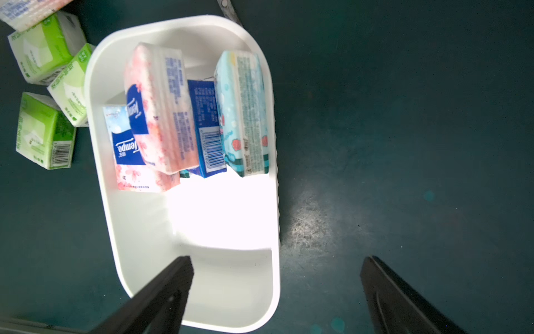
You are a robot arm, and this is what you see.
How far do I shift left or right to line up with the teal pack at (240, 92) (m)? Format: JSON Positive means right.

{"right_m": -0.025}

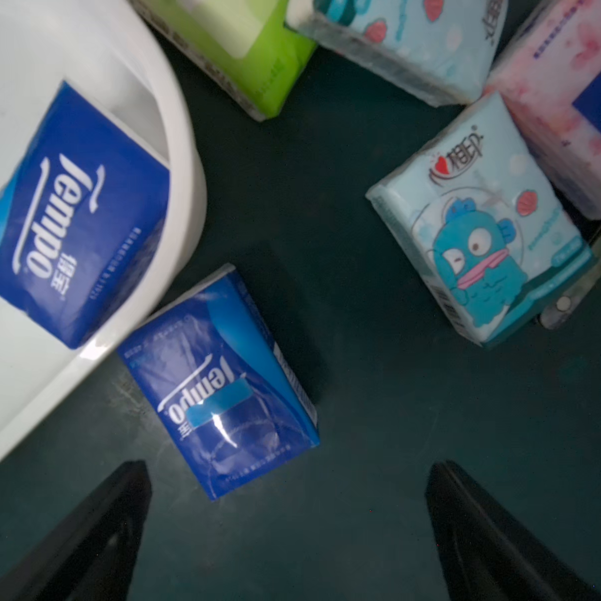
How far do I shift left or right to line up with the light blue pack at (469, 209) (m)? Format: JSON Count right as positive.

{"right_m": 0.063}

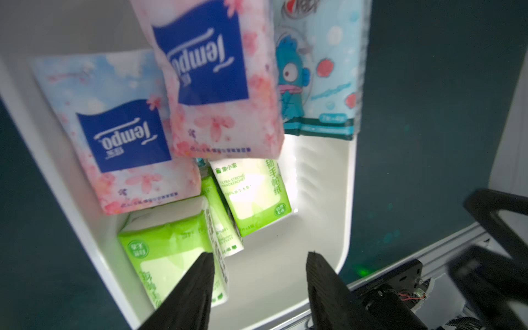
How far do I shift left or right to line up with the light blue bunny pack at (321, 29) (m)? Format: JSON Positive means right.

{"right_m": 0.026}

